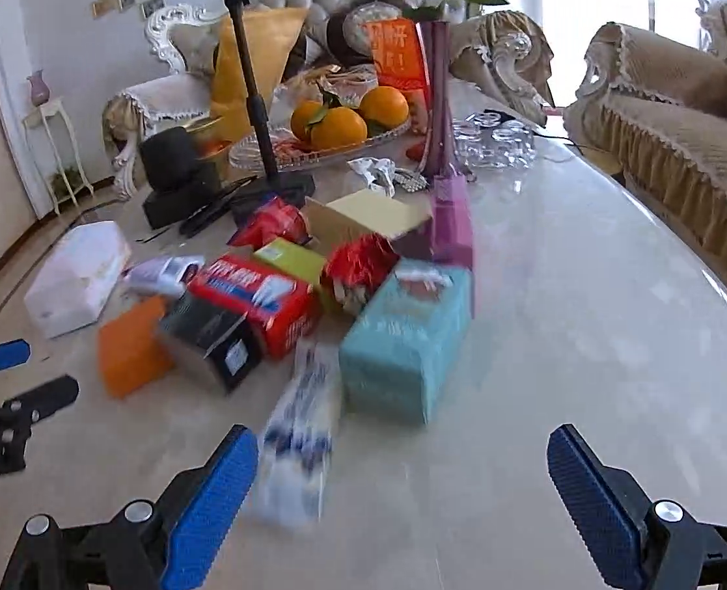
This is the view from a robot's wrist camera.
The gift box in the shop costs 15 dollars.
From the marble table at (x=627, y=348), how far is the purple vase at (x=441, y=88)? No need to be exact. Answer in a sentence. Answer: My estimate is 323 mm.
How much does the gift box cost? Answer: 15 dollars
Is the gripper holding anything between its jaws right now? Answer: No, nothing
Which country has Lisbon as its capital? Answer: Portugal
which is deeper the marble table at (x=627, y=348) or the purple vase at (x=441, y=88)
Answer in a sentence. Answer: That's the purple vase.
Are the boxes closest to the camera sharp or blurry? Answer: Blurry
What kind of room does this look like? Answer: A living room
